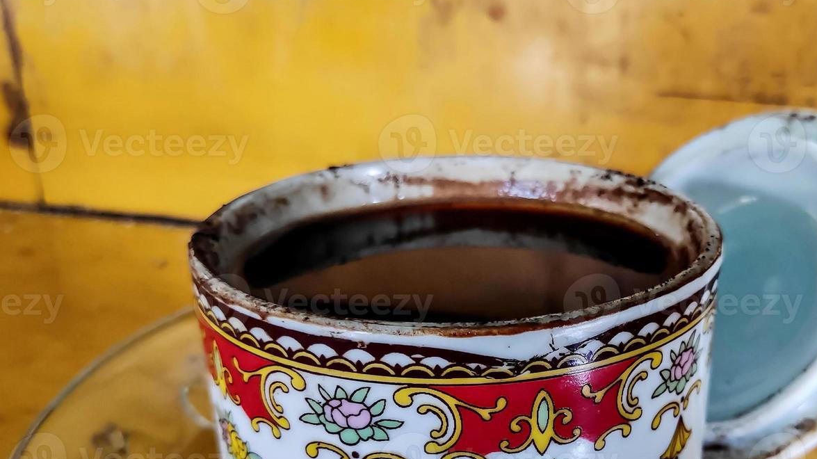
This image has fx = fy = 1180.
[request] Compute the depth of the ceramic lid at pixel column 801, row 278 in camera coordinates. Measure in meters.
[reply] approximately 0.205 metres
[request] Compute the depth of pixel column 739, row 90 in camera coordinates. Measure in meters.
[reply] approximately 0.282 metres
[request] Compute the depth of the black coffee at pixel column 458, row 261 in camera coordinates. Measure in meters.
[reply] approximately 0.204 metres
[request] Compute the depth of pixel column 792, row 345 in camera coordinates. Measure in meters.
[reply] approximately 0.202 metres
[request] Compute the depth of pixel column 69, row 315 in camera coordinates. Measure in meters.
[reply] approximately 0.298 metres
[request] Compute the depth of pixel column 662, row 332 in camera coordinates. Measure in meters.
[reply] approximately 0.163 metres
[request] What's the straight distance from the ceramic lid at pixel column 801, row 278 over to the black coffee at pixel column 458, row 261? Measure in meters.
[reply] approximately 0.059 metres
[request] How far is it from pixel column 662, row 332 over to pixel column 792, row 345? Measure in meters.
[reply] approximately 0.047 metres
